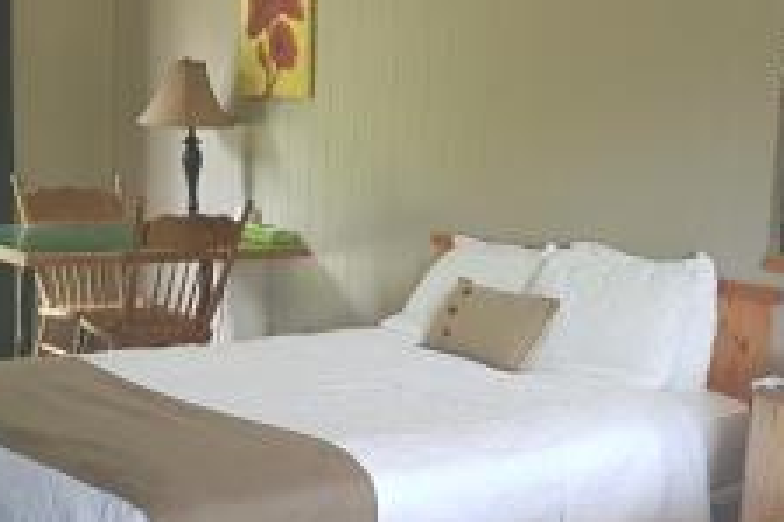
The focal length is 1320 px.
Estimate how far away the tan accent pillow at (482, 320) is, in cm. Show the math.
Edges: (439, 307), (542, 338)
Actual span: about 31.1 cm
Span in the image = sqrt((542 - 439)^2 + (338 - 307)^2) = 108 px
Distance from the camera = focal length * actual span / span in the image = 1320 * 31.1 / 108 = 380.1 cm
